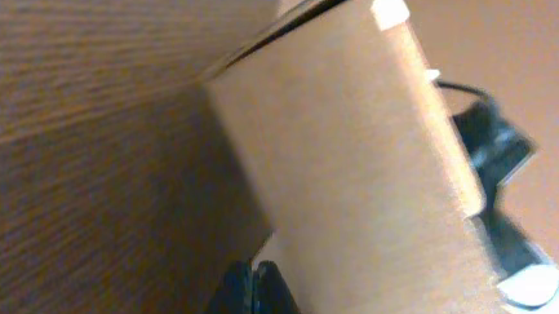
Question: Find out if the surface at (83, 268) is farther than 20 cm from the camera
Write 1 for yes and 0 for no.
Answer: 0

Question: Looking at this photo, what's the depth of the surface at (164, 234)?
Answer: 15.3 cm.

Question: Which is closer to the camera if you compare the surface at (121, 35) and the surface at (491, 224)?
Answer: The surface at (121, 35).

